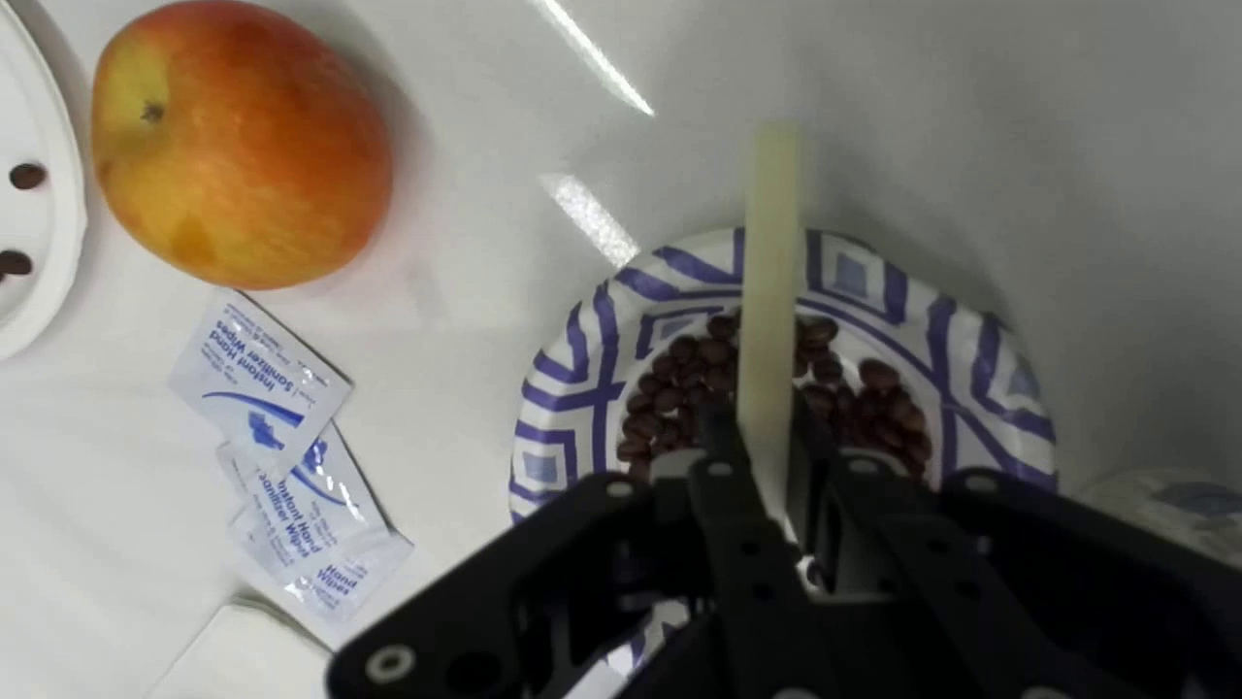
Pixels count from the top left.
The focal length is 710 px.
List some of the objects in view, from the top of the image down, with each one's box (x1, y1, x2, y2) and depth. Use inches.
1. white paper plate: [0, 0, 86, 359]; 10.0 in
2. brown bean: [9, 163, 47, 190]; 9.9 in
3. blue patterned paper bowl: [509, 229, 1057, 672]; 7.5 in
4. hand sanitizer wipe packet: [170, 288, 351, 473]; 10.3 in
5. brown bean: [707, 316, 737, 341]; 8.5 in
6. brown bean: [803, 318, 838, 346]; 8.2 in
7. brown bean: [669, 337, 698, 363]; 8.7 in
8. brown bean: [699, 339, 732, 366]; 8.6 in
9. brown bean: [811, 356, 843, 383]; 8.5 in
10. brown bean: [859, 358, 900, 392]; 8.3 in
11. brown bean: [653, 387, 684, 413]; 8.9 in
12. brown bean: [899, 406, 926, 433]; 8.3 in
13. brown bean: [622, 413, 661, 440]; 9.1 in
14. hand sanitizer wipe packet: [217, 423, 391, 581]; 10.7 in
15. brown bean: [905, 433, 932, 464]; 8.3 in
16. brown bean: [616, 439, 650, 462]; 9.2 in

